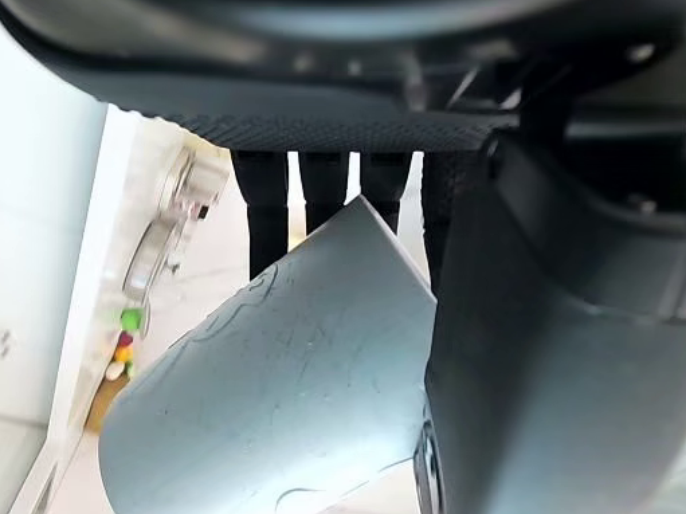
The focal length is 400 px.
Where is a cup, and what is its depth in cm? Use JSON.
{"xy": [286, 416], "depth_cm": 8.9}
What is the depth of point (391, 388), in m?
0.083
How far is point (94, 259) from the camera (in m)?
0.700
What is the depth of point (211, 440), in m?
0.092
